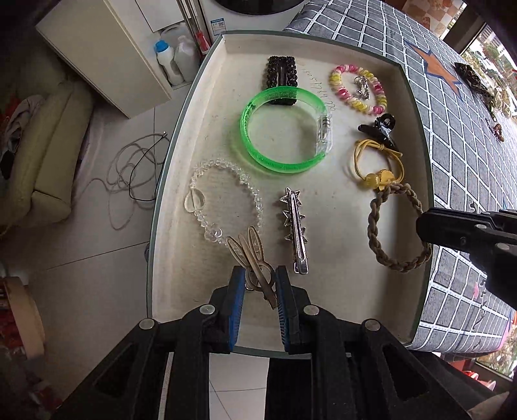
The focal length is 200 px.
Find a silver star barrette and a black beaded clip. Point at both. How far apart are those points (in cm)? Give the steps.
Silver star barrette: pixel (294, 226), depth ≈ 14.6 cm
Black beaded clip: pixel (281, 73), depth ≈ 16.1 cm
Offset across the image ≈ 15.4 cm
Depth offset = 16.1 - 14.6 = 1.5 cm
Total distance = sqrt(offset across the image^2 + depth offset^2) = sqrt(15.4^2 + 1.5^2) = 15.5 cm
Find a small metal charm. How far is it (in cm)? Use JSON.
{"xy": [362, 86], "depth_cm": 16.3}
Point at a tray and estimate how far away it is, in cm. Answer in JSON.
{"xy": [181, 181], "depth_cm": 15.5}
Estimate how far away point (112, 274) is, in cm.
73.5
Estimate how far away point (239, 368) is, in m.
0.688
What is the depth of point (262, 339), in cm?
13.5
